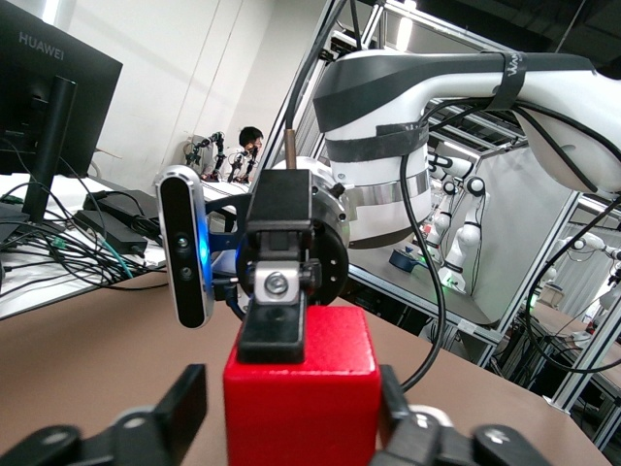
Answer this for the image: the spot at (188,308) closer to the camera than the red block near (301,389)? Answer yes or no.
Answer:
no
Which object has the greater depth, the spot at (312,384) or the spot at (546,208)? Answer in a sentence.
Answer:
Measured from the camera, the farther of the spot at (312,384) and the spot at (546,208) is the spot at (546,208).
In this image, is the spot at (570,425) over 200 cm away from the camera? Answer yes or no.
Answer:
no
